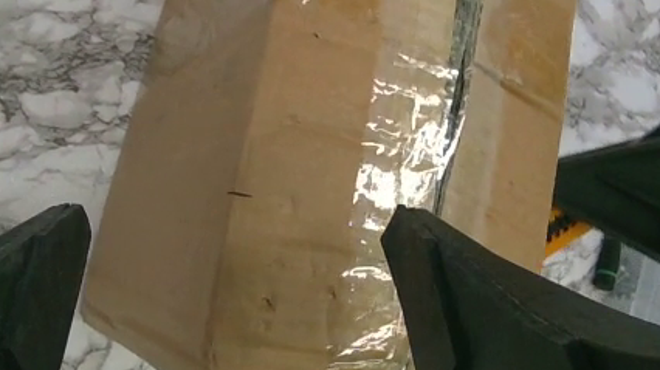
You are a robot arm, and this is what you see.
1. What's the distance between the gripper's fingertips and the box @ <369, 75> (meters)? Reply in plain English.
That's about 0.079 m.
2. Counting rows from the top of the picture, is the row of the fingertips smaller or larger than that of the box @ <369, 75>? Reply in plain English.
The row number is larger for the fingertips.
